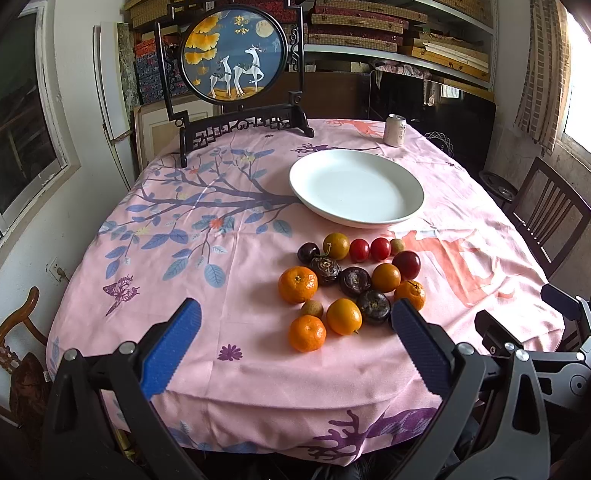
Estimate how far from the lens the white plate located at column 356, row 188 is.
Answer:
43.0 centimetres
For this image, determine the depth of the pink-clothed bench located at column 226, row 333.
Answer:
23.9 centimetres
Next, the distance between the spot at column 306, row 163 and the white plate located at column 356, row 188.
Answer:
11.4 centimetres
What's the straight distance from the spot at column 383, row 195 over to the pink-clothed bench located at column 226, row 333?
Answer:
35.5 centimetres
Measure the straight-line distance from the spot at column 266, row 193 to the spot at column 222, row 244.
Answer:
14.2 centimetres
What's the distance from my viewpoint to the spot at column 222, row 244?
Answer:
33.7 centimetres
